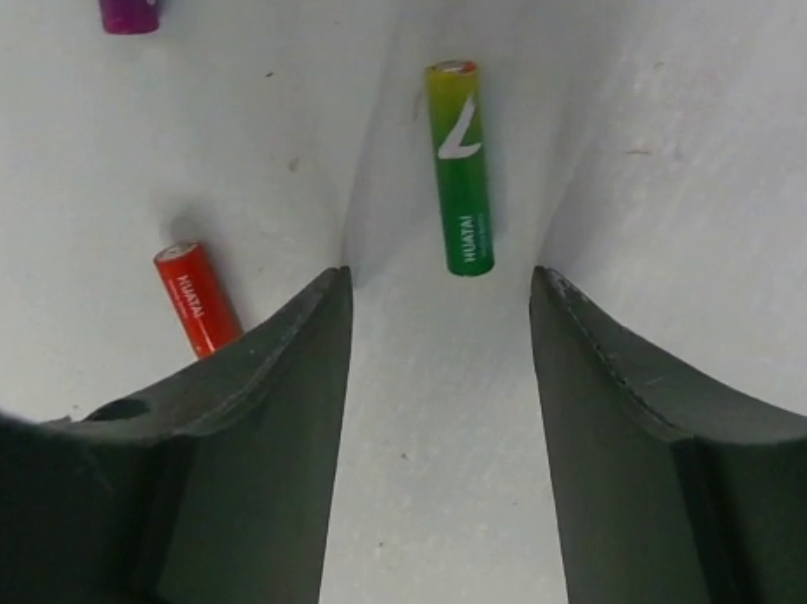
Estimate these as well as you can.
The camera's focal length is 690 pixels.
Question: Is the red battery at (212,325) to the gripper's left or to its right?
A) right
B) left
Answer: B)

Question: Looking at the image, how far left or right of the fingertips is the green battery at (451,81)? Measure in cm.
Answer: right 0.2 cm

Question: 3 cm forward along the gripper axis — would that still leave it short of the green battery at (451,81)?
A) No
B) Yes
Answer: A)

